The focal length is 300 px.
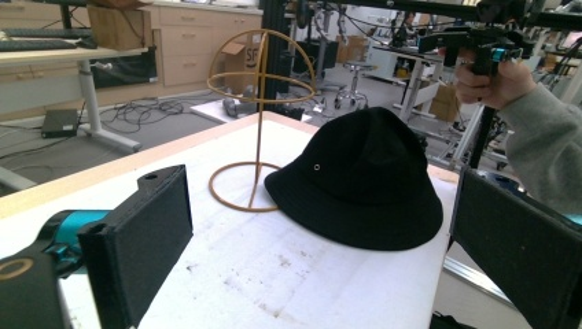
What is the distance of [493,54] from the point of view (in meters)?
0.392

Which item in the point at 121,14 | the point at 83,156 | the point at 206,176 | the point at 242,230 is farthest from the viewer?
the point at 83,156

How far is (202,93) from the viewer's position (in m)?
3.189

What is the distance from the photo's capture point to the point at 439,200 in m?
0.552

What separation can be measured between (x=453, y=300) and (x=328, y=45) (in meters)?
3.578

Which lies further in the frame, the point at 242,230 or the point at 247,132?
the point at 247,132

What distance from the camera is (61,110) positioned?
7.049 ft

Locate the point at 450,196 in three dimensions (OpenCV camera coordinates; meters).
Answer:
(0.318, 0.064, 0.591)

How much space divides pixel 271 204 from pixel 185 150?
0.251 m

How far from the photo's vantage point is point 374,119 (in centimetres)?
46.1

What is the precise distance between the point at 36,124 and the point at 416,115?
363.3 cm

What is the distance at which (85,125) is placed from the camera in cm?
197.9

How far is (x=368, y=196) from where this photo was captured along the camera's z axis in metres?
0.472

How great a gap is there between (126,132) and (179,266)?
2106mm

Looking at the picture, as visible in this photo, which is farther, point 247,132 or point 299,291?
point 247,132

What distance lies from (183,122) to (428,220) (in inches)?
89.48

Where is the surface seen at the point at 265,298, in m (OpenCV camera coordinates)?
(-0.029, 0.149, 0.332)

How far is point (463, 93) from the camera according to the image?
468 mm

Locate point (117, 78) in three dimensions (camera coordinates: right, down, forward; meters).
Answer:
(-1.484, -0.735, 2.527)

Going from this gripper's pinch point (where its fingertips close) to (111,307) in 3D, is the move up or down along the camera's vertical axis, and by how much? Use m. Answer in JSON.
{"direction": "down", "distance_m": 0.023}

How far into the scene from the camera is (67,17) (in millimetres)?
1668

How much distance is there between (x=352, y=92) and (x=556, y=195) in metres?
3.342

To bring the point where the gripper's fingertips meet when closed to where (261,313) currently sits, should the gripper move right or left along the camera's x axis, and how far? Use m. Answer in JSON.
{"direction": "left", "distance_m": 0.041}

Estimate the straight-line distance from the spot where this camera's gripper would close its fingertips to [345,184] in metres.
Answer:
0.370

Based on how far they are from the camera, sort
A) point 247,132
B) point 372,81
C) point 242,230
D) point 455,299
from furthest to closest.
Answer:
point 372,81 → point 455,299 → point 247,132 → point 242,230

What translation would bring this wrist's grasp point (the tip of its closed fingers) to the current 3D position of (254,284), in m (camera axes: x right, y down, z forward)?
(-0.052, 0.132, 0.233)

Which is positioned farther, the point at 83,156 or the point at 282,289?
the point at 83,156
